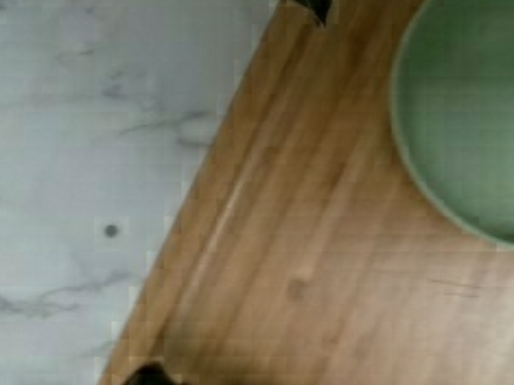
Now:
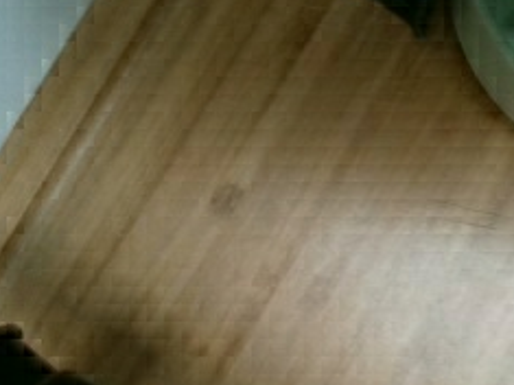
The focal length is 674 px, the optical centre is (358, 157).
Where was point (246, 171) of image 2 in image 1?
[307, 270]
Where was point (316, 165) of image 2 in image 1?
[353, 262]
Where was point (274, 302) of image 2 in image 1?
[334, 358]
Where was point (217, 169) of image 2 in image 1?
[289, 271]
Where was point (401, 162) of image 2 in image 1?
[409, 256]
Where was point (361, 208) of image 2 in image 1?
[386, 289]
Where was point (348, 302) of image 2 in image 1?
[383, 354]
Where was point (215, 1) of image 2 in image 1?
[278, 160]
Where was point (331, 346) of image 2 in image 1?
out of view
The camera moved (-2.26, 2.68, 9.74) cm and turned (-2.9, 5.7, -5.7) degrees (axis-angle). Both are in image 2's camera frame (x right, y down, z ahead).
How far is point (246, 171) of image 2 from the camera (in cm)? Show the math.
In image 1: (307, 270)
Lens distortion: small
Corrected for the turn = (307, 270) rotated by (2.9, -5.7, 5.7) degrees = (230, 227)
Parallax in y = 227 - 171 = 56 px
Pixels from centre = 227 - 157 = 70 px
Depth = (focal length * move down - pixels from centre * move ahead) / parallax = (674 * 2.68 - 70 * 9.74) / 56 = (1806.32 - 681.8) / 56 = 1124.52 / 56 = 20.1 cm
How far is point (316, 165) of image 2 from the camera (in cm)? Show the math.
In image 1: (353, 262)
Lens distortion: small
Corrected for the turn = (353, 262) rotated by (2.9, -5.7, 5.7) degrees = (277, 224)
Parallax in y = 224 - 165 = 59 px
Pixels from centre = 224 - 157 = 67 px
Depth = (focal length * move down - pixels from centre * move ahead) / parallax = (674 * 2.68 - 67 * 9.74) / 59 = (1806.32 - 652.58) / 59 = 1153.74 / 59 = 19.6 cm
